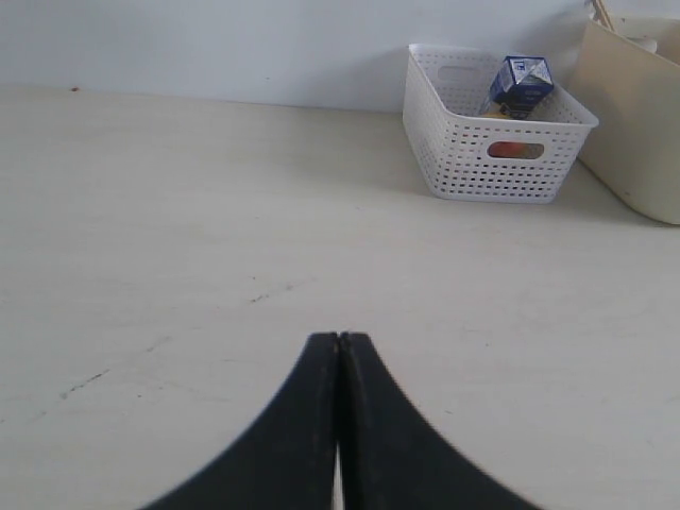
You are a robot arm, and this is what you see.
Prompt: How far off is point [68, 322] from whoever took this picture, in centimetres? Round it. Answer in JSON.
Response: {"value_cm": 34}

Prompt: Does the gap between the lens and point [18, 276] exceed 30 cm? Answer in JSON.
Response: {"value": true}

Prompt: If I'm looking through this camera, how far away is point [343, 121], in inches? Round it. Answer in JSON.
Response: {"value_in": 25}

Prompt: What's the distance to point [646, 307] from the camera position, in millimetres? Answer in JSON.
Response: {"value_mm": 412}

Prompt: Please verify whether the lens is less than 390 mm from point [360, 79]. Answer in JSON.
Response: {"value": false}

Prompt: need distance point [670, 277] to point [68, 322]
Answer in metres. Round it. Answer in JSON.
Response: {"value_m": 0.47}

